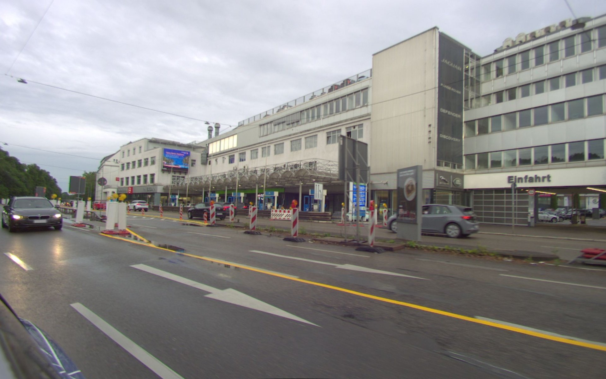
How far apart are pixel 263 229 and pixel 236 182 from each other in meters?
29.8

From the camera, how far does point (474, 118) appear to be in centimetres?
3312

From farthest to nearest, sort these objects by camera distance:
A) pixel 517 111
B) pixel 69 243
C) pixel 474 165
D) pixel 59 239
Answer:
pixel 474 165, pixel 517 111, pixel 59 239, pixel 69 243

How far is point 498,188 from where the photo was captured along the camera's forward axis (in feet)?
103

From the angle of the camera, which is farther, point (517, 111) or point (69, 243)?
point (517, 111)

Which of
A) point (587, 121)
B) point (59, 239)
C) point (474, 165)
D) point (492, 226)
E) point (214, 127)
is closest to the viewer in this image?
point (59, 239)

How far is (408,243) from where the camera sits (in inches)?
392

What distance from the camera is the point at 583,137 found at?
2562 centimetres

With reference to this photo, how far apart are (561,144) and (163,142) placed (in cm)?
7779

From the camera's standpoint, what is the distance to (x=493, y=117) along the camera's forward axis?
32.6m

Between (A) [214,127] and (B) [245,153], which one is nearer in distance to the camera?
(B) [245,153]

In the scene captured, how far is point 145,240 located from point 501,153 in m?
34.1

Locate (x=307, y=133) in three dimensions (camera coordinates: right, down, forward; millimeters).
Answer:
(1414, -7920, 46440)

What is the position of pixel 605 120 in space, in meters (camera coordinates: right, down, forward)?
(23.99, -5.13, 24.56)

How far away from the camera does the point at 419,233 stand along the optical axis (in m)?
10.5

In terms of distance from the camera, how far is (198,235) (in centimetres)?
1253

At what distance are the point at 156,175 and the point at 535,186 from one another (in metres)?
67.4

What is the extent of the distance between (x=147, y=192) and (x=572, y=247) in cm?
7249

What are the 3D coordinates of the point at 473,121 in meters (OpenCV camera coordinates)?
(19.11, -7.08, 34.41)

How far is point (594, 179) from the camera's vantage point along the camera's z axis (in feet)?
81.8

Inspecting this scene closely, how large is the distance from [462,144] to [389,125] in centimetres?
791

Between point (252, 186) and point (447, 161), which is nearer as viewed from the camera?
point (447, 161)

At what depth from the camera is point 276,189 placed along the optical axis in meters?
51.3
